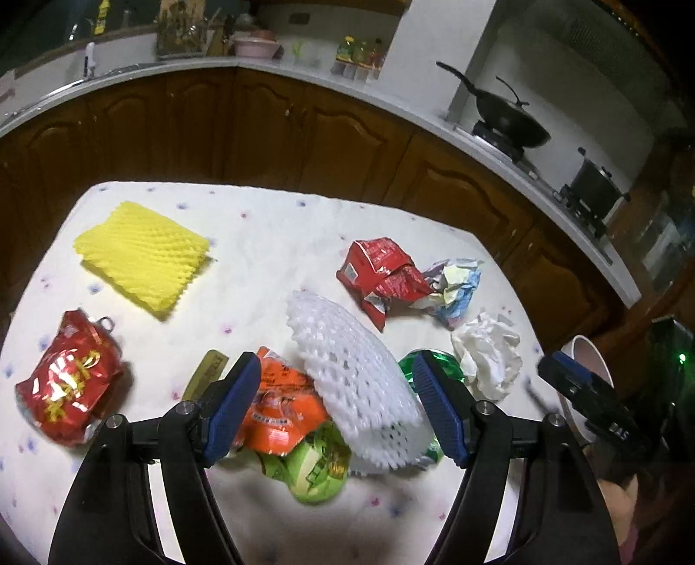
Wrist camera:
depth of the white flowered tablecloth at (x=269, y=243) relative to the crumpled white tissue at (x=490, y=352), how much more
7.4cm.

How much farther than the surface at (x=232, y=476) is the wok at (x=508, y=117) from the camera?
50.1cm.

Give me the range from the camera to the red wrapper at (x=382, y=274).
23.4cm.

Give me the depth of the blue-yellow crumpled wrapper at (x=456, y=287).
24.5cm.

Could you tell me how far apart the white flowered tablecloth at (x=269, y=243) and the wok at (x=508, y=117) really are?
91.8cm.

Is the surface at (x=304, y=498) in front of the surface at (x=240, y=157), as seen from the camera? Write 1 for yes and 0 for no.
1

